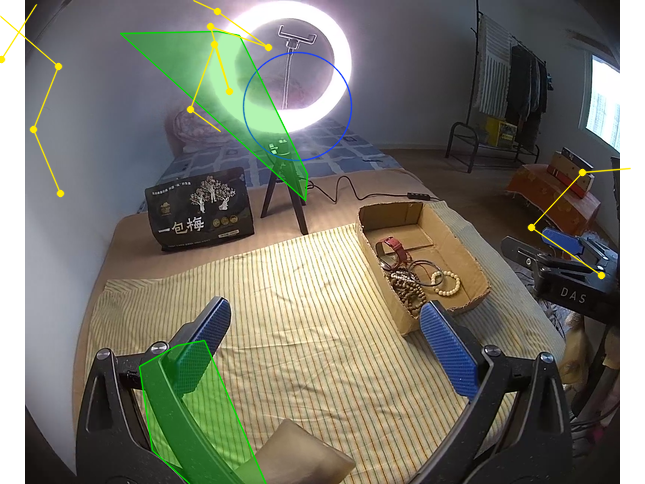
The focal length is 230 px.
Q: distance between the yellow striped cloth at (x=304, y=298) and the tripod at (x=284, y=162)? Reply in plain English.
Roughly 26.8 cm in a straight line.

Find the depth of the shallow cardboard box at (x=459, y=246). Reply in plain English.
Estimated at 37.8 cm.

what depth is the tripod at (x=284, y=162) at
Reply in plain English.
44.9 cm, roughly.

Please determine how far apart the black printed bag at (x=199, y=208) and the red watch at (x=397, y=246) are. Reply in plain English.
Somewhere around 39.6 cm.

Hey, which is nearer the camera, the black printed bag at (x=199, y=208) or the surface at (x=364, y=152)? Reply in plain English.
The black printed bag at (x=199, y=208), I think.

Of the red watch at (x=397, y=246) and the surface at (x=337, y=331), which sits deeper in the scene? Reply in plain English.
The red watch at (x=397, y=246) lies farther out.

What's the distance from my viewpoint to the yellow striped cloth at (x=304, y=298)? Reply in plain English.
36.9 cm from the camera.

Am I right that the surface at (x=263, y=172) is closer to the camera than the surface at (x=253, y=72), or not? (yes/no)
no

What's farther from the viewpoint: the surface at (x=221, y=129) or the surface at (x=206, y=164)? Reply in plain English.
the surface at (x=221, y=129)

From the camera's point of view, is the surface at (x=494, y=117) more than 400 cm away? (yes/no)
no

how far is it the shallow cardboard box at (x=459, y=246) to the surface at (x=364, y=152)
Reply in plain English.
Somewhere around 69.5 cm.

